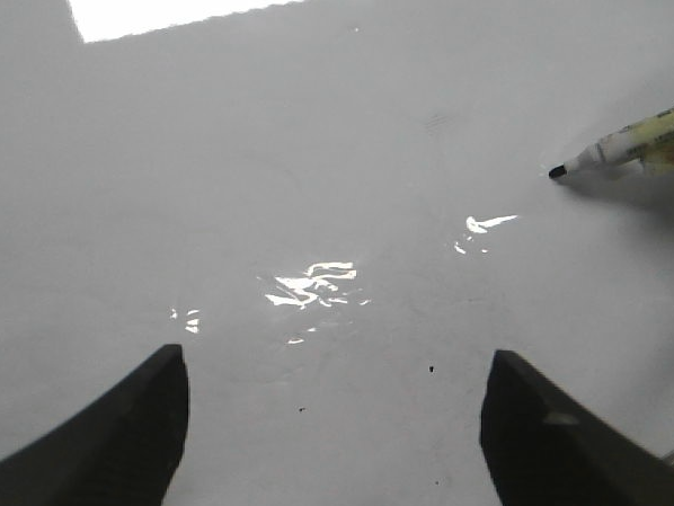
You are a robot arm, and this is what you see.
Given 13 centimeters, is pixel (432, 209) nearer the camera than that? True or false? False
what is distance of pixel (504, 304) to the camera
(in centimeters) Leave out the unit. 24.4
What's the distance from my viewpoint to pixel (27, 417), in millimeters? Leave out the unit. 184
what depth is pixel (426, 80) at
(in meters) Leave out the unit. 0.238
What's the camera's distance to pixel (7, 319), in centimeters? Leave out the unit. 18.4
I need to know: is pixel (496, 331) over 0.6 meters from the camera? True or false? False
